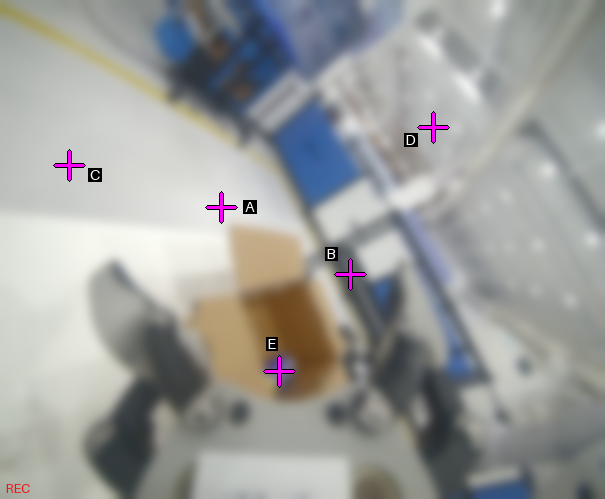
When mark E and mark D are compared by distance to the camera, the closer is mark E.
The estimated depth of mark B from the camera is 1175 millimeters.
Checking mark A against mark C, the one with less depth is mark C.
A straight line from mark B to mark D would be 5354 millimeters long.
